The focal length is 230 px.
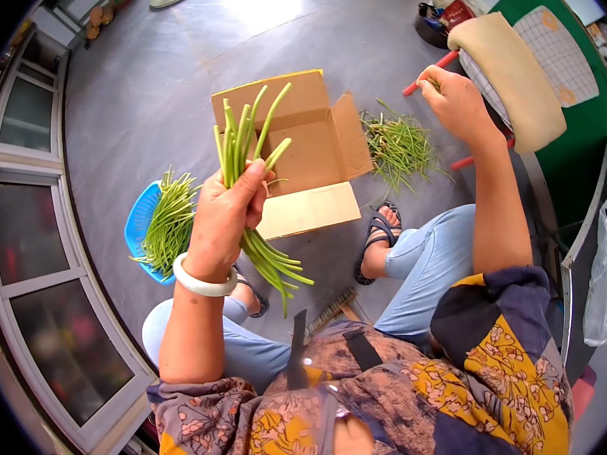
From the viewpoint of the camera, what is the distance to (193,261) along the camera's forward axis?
218mm

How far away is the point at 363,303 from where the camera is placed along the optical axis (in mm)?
737

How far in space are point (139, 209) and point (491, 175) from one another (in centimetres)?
90.9

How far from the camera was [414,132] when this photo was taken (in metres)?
0.670

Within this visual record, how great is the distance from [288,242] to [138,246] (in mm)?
537

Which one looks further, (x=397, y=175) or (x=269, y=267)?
(x=397, y=175)

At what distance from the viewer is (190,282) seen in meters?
0.216

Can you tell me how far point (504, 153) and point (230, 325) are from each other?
478 millimetres

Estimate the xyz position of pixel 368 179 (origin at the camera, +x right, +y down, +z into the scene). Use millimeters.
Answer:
(206, -151, 706)

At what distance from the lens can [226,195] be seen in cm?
22.0

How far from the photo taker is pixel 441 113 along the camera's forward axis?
0.222m

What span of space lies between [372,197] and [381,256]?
0.215 metres

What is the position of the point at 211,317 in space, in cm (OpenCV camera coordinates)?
(-10.5, 10.3, 23.7)

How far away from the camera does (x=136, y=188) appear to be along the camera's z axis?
2.361 ft

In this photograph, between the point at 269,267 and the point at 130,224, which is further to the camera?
the point at 130,224

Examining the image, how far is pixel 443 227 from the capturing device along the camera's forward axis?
326 mm

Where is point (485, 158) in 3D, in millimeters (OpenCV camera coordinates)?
(206, -78, 196)

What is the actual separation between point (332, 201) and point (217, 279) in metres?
0.420

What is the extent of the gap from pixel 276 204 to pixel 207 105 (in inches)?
18.46

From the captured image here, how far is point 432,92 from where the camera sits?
0.225 meters

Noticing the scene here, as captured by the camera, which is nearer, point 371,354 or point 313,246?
point 371,354
